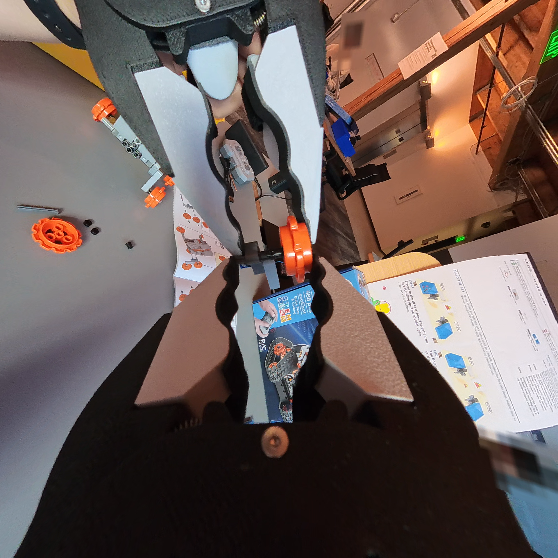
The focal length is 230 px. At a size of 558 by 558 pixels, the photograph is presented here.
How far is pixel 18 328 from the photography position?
215 millimetres

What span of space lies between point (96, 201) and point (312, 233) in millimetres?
312

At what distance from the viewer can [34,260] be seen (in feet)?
0.783

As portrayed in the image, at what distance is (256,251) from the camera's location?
14.1cm

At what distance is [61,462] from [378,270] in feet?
1.625

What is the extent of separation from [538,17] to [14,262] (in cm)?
573.2

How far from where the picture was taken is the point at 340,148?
218.8 centimetres

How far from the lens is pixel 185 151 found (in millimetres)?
111

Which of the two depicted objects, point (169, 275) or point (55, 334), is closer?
point (55, 334)

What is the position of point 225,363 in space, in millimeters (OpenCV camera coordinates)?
(-16, 26, 72)

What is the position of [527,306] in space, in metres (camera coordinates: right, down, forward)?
(0.461, 0.051, 0.434)

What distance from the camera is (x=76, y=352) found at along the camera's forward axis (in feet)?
0.797

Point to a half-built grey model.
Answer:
(132, 145)

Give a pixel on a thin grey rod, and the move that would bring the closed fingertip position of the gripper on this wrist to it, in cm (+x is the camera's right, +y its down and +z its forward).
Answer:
(37, 208), offset (-25.6, -6.2, 9.7)

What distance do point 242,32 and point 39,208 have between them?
0.286 meters

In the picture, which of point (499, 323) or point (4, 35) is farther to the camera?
point (499, 323)

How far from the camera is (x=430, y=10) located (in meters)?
4.539

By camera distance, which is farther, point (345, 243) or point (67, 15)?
point (345, 243)

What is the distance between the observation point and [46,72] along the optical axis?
30.4 cm
